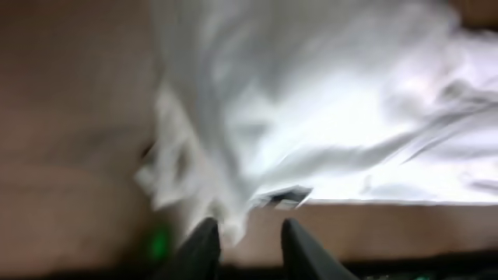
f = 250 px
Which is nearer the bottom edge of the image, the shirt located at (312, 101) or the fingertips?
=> the fingertips
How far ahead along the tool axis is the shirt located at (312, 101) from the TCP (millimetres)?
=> 112 mm
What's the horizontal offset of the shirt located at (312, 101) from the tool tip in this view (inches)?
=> 1.8 in to the right
